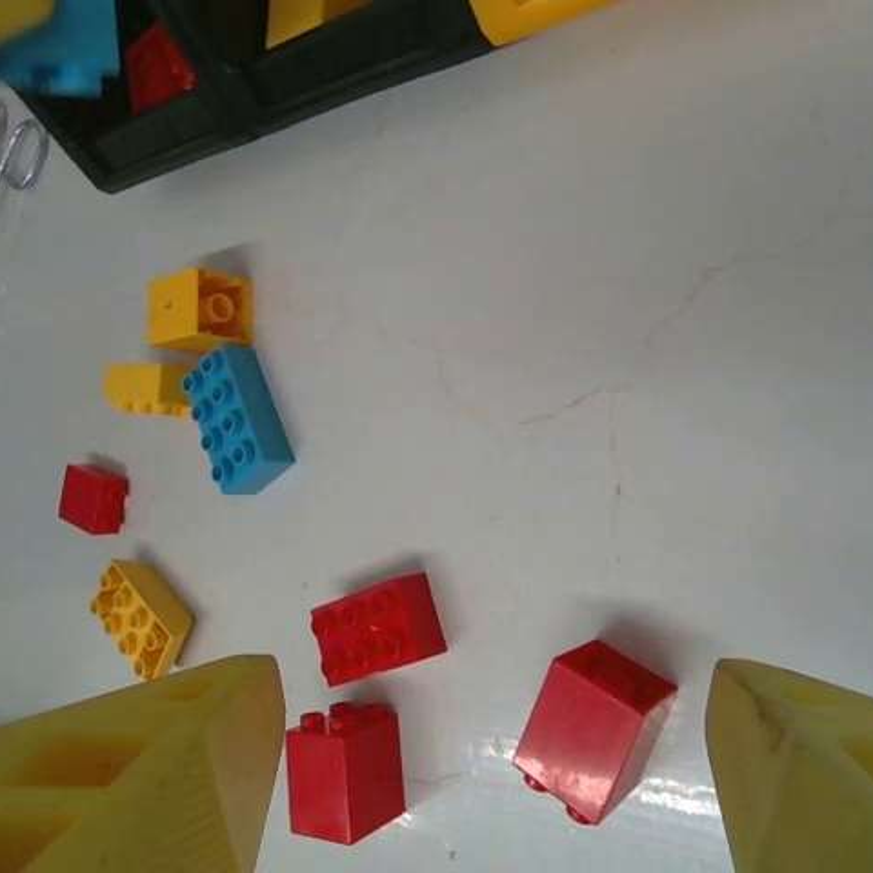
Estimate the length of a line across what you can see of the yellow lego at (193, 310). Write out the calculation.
Actual span ≈ 4.8 cm
Endpoints: (148, 310), (251, 310)
Span in the image = 251 − 148 = 103 px
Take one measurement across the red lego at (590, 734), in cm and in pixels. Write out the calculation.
Actual span ≈ 4.7 cm
Endpoints: (563, 800), (623, 656)
Span in the image = √((623 − 563)² + (800 − 656)²) = 156 px
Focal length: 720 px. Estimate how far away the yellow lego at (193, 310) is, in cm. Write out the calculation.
Distance from the camera = focal length × actual span ÷ span in the image = 720 × 4.8 ÷ 103 = 33.6 cm
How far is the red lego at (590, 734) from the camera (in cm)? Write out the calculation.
Distance from the camera = focal length × actual span ÷ span in the image = 720 × 4.7 ÷ 156 = 21.7 cm
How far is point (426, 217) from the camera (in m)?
0.293
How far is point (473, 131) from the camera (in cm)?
28.2
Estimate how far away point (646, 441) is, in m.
0.237
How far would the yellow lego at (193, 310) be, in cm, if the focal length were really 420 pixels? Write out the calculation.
Distance from the camera = focal length × actual span ÷ span in the image = 420 × 4.8 ÷ 103 = 19.6 cm
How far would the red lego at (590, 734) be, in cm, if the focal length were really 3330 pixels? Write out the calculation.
Distance from the camera = focal length × actual span ÷ span in the image = 3330 × 4.7 ÷ 156 = 100.3 cm
